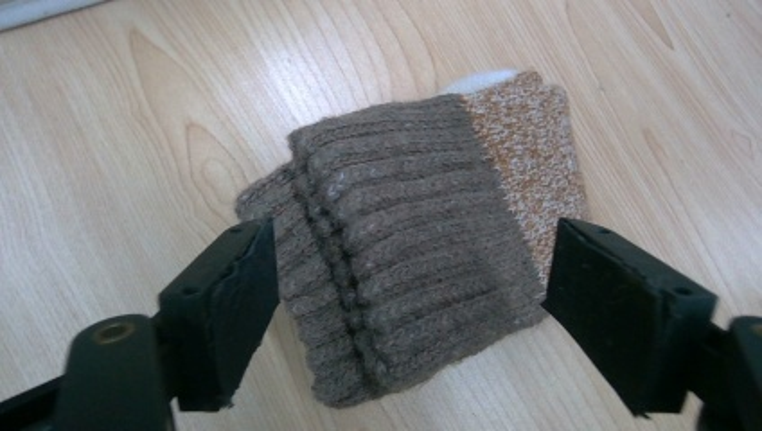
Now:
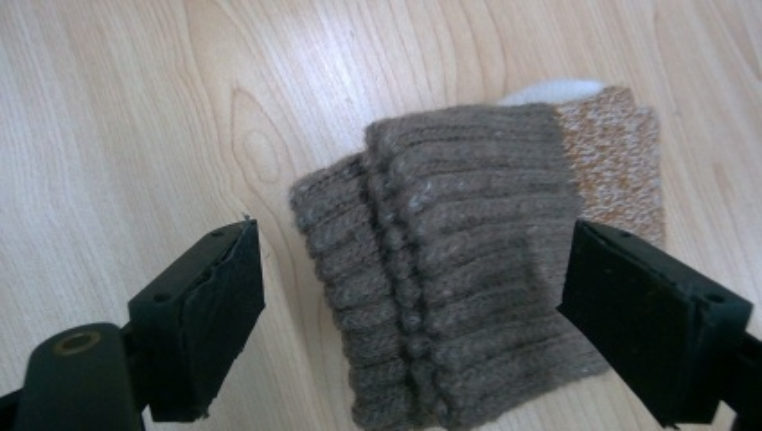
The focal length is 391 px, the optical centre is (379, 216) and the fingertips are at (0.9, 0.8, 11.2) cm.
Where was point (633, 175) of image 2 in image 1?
[543, 145]
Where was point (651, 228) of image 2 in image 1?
[568, 190]
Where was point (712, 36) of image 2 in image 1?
[621, 16]
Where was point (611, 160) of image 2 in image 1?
[520, 135]
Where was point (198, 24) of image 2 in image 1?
[148, 71]
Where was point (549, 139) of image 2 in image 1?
[458, 124]
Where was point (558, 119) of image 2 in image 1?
[464, 105]
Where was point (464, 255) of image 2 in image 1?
[383, 231]
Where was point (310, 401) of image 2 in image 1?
[292, 401]
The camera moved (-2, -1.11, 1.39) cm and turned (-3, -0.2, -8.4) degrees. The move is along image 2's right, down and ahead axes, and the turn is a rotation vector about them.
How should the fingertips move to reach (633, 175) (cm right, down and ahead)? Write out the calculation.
Match in image 1: (543, 145)
Lens distortion: small
Corrected for the turn = (543, 145) rotated by (3, 0.2, 8.4) degrees = (556, 149)
Disparity in x = 556 - 633 = -77 px
Pixels from centre = 556 - 379 = 177 px
Depth = (focal length * move right - pixels from centre * move ahead) / disparity = (391 * (-2) - 177 * 1.39) / (-77) = (-782 - 246.03) / (-77) = -1028.03 / (-77) = 13.4 cm
Right of the camera = (x - centre x) * depth / focal length = (633 - 379) * 13.4 / 391 = 8.7 cm
Down from the camera = (y - centre y) * depth / focal length = (175 - 216) * 13.4 / 391 = -1.4 cm
Offset = (right, down, depth) - fingertips = (8.7, -1.4, 13.4) - (0.9, 0.8, 11.2) = (7.8, -2.2, 2.2) cm
Between the fingers? no
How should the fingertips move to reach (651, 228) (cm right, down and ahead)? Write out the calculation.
Match in image 1: (568, 190)
Lens distortion: small
Corrected for the turn = (568, 190) rotated by (3, 0.2, 8.4) degrees = (574, 198)
Disparity in x = 574 - 651 = -77 px
Pixels from centre = 574 - 379 = 195 px
Depth = (focal length * move right - pixels from centre * move ahead) / disparity = (391 * (-2) - 195 * 1.39) / (-77) = (-782 - 271.05) / (-77) = -1053.05 / (-77) = 13.7 cm
Right of the camera = (x - centre x) * depth / focal length = (651 - 379) * 13.7 / 391 = 9.5 cm
Down from the camera = (y - centre y) * depth / focal length = (228 - 216) * 13.7 / 391 = 0.4 cm
Offset = (right, down, depth) - fingertips = (9.5, 0.4, 13.7) - (0.9, 0.8, 11.2) = (8.6, -0.4, 2.5) cm
Between the fingers? no
